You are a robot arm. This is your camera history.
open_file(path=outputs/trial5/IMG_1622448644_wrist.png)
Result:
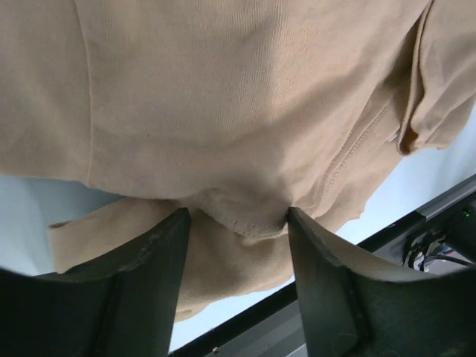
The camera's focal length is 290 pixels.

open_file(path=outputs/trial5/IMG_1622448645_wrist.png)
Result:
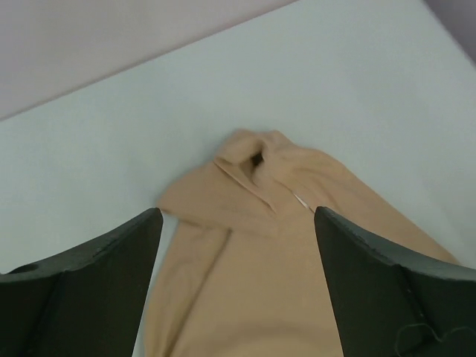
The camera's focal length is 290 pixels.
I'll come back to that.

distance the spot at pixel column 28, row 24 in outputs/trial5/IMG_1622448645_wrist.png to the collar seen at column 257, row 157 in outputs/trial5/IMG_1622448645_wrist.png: 329 millimetres
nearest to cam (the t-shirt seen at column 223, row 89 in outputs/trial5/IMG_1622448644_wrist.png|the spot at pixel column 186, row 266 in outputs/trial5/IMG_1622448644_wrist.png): the t-shirt seen at column 223, row 89 in outputs/trial5/IMG_1622448644_wrist.png
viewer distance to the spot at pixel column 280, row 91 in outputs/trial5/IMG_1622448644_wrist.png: 111 millimetres
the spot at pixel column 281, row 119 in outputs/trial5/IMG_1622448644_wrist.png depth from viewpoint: 120 millimetres
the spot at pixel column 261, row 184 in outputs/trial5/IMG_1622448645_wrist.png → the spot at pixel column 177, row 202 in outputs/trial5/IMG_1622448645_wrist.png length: 125 millimetres
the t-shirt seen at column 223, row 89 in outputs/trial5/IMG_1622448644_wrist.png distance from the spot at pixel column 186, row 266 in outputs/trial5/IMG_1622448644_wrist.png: 89 millimetres
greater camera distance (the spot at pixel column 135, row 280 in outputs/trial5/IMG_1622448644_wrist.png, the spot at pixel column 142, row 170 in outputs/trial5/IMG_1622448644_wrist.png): the spot at pixel column 142, row 170 in outputs/trial5/IMG_1622448644_wrist.png
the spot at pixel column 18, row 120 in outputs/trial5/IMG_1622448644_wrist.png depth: 107 millimetres
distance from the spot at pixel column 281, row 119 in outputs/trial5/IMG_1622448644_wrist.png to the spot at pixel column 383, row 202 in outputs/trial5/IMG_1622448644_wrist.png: 228 millimetres
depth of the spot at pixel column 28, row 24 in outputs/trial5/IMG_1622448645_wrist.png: 348 millimetres
